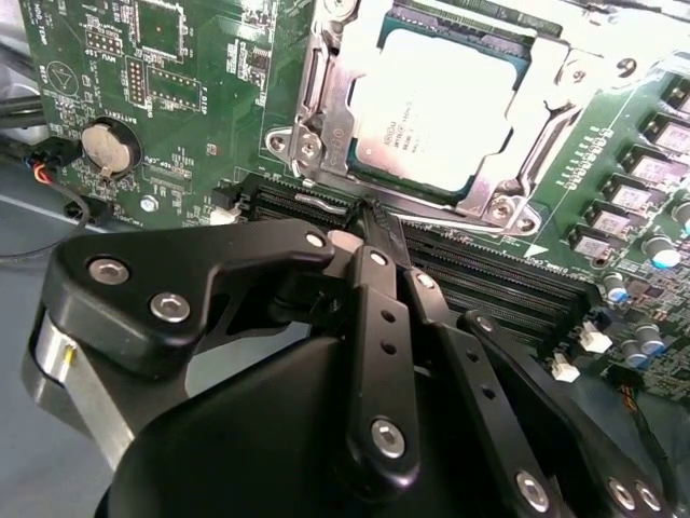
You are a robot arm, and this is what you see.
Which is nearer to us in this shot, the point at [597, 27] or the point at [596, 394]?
point at [597, 27]
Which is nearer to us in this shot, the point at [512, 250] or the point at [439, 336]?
point at [439, 336]
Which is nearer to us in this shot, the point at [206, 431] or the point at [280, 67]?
point at [206, 431]
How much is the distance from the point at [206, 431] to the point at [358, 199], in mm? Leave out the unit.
112
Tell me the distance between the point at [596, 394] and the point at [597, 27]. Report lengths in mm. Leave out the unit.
151
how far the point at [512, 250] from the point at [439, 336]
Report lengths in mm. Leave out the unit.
78
